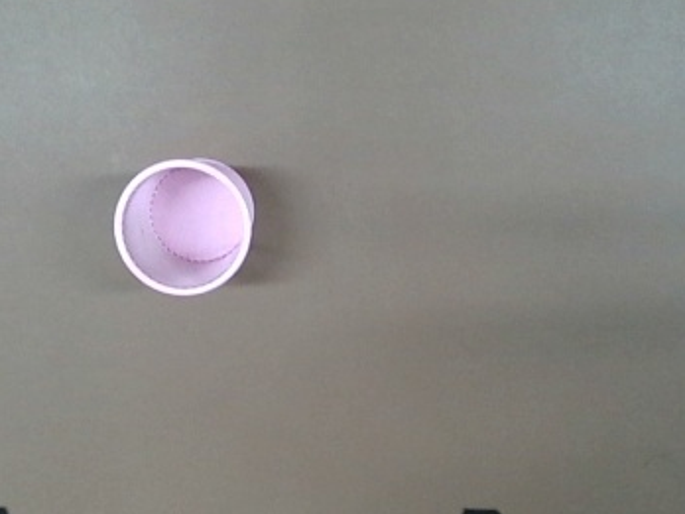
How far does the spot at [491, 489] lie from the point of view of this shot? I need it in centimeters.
Depth: 64.0 cm.

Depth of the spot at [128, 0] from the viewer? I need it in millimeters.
The depth is 560 mm.

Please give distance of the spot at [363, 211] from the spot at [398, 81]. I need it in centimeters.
approx 10.1 cm

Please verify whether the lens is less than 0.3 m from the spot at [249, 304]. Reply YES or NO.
NO.

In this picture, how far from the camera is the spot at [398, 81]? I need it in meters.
Roughly 0.583 m from the viewpoint.

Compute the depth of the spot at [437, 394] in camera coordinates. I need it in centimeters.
I'd say 62.4 cm.

